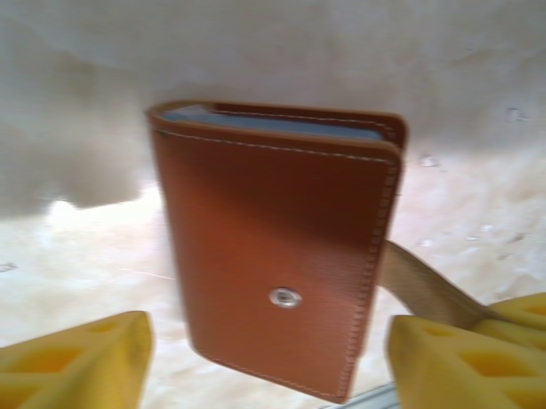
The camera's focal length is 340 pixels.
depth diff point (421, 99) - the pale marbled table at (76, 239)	2.2 centimeters
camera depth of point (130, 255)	13.0 centimeters
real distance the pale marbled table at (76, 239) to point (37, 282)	2.3 centimeters
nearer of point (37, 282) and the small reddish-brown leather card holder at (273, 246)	the small reddish-brown leather card holder at (273, 246)
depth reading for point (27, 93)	9.3 centimeters
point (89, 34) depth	9.2 centimeters
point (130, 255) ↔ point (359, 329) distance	8.8 centimeters
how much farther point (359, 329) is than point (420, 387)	3.0 centimeters
